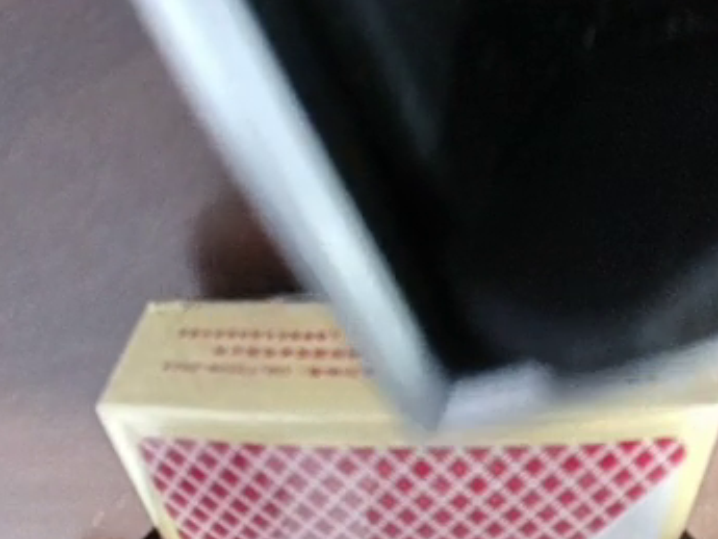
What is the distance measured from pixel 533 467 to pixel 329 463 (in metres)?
0.020

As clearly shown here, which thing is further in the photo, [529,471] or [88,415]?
[88,415]

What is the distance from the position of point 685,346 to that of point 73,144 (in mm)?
73

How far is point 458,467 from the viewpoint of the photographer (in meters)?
0.068

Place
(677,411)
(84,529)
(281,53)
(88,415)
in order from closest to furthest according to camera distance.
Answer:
(281,53) < (677,411) < (88,415) < (84,529)

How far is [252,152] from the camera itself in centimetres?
4.2

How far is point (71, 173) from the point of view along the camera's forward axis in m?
0.085

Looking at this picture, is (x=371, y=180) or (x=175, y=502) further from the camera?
(x=175, y=502)

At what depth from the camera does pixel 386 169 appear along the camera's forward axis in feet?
0.157

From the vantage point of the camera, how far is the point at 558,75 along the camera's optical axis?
0.194 feet

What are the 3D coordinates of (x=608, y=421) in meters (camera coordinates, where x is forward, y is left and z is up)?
(0.062, -0.023, -0.015)

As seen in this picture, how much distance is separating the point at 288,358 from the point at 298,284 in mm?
20

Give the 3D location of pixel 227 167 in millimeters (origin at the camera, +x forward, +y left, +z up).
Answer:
(82, 16, 12)

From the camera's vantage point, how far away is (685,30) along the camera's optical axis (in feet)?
0.183

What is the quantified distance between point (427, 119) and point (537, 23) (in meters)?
0.018

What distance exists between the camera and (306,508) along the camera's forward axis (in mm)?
74

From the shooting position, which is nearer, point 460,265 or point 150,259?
point 460,265

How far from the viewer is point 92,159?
84mm

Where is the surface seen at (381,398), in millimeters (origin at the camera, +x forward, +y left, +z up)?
(67, -2, -12)

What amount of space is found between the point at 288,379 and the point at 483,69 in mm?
36

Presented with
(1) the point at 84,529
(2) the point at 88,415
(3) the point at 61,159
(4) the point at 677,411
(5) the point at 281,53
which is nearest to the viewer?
(5) the point at 281,53

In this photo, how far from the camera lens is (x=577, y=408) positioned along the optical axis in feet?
0.206
